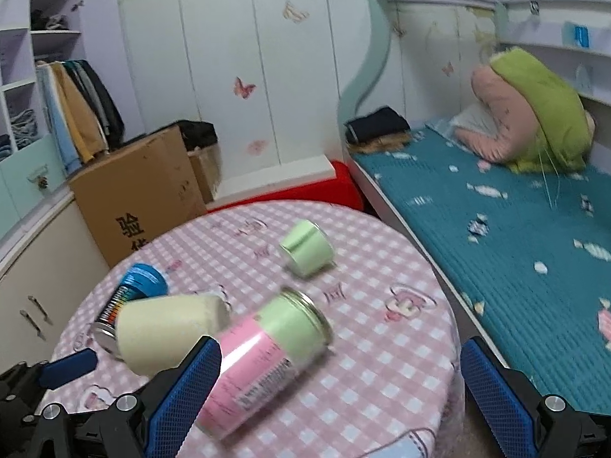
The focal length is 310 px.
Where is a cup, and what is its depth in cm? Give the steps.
Position in the image: (308, 252)
Opposite edges: (291, 228), (319, 270)
Span in pixels = √((319 - 291)² + (270 - 228)²) = 50 px
Real span ≈ 5.8 cm
Depth = focal length · real span / span in pixels = 310 · 5.8 / 50 = 36.0 cm
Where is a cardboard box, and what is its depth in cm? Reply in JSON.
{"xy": [203, 158], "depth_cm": 139.6}
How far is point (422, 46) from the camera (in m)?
1.472
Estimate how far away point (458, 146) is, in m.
1.500
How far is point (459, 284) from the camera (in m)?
0.724
